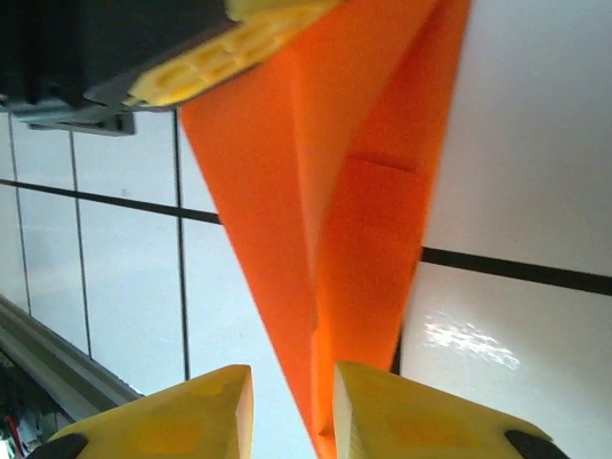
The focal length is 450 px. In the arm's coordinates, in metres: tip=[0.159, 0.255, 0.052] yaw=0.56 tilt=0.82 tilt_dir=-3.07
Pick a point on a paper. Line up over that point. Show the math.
Paper: pixel (362, 239)
Where the gripper would land: (392, 333)
Offset right in the picture ≈ -0.009 m
Offset up in the picture ≈ 0.026 m
Picture right, in the arm's axes = (cos(yaw), sin(yaw)) = (cos(0.56), sin(0.56)) = (0.847, 0.531)
Picture up, in the arm's axes = (-sin(yaw), cos(yaw)) = (-0.531, 0.847)
Move = offset right × picture right + offset up × picture up = -0.009 × (0.847, 0.531) + 0.026 × (-0.531, 0.847) = (-0.021, 0.017) m
New position = tip + move = (0.159, 0.255) + (-0.021, 0.017) = (0.138, 0.272) m
Length of the move = √((-0.021)² + 0.017²) = 0.027 m
Lined up before the move (within 0.02 m)? 0.027 ≥ 0.02, so no
